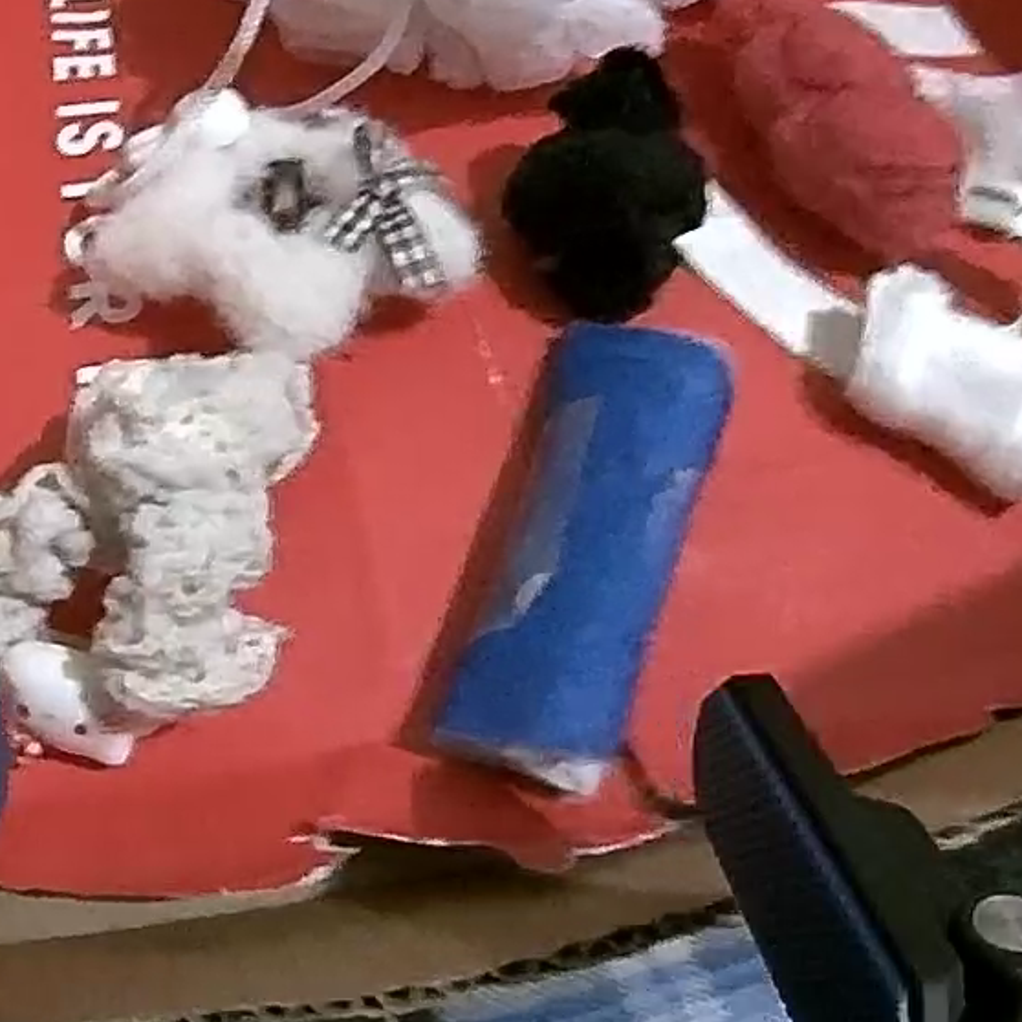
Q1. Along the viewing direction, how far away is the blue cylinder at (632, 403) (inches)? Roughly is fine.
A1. 7in

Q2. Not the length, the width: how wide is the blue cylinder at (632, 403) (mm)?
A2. 24mm

